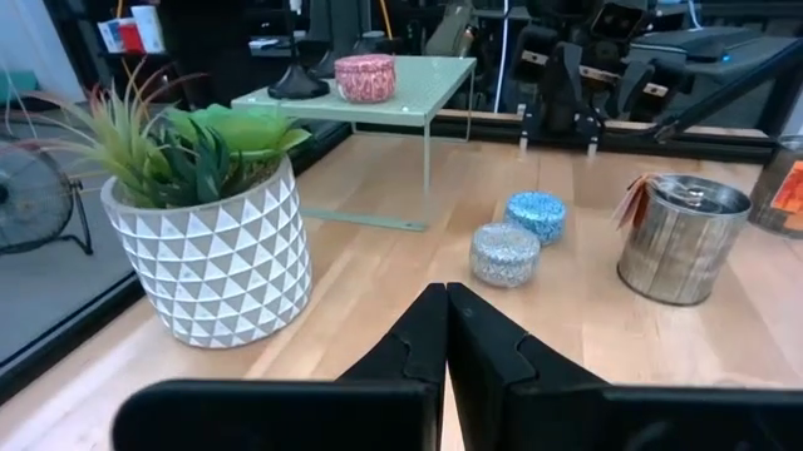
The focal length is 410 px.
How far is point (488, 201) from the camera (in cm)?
51.1
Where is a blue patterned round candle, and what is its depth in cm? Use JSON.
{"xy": [536, 208], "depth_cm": 41.4}
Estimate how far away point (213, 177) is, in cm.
25.0
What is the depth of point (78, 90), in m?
4.279
